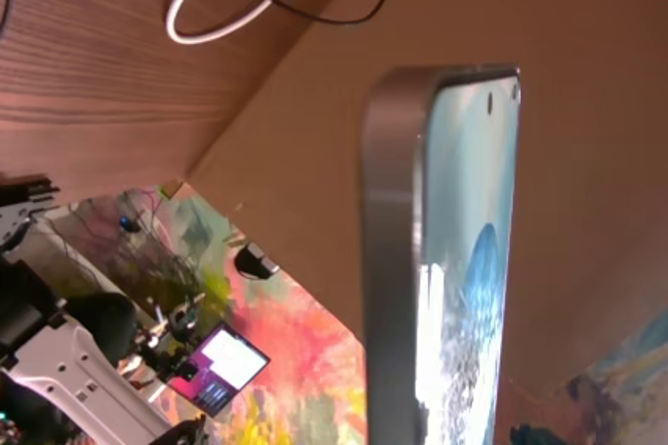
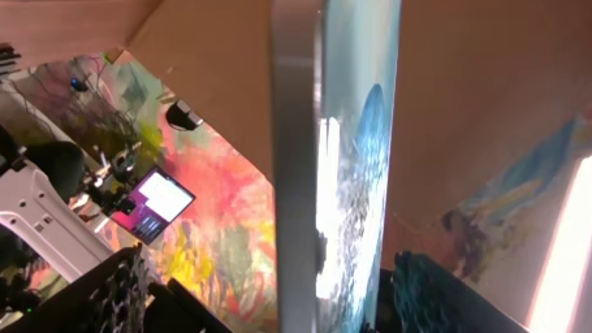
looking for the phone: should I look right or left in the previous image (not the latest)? left
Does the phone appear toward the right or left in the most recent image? left
